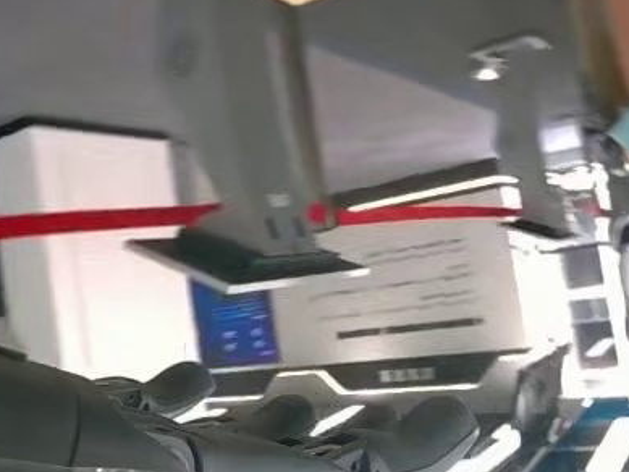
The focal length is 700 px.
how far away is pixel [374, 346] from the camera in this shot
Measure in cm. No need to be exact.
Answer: 711 cm
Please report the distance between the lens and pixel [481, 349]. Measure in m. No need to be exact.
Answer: 6.64 m
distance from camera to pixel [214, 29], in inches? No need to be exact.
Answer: 60 in
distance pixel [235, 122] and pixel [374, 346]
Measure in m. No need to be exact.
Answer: 5.83 m
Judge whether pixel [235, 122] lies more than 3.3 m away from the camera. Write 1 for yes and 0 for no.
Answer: 0
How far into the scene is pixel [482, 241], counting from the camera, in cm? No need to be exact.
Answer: 676 cm
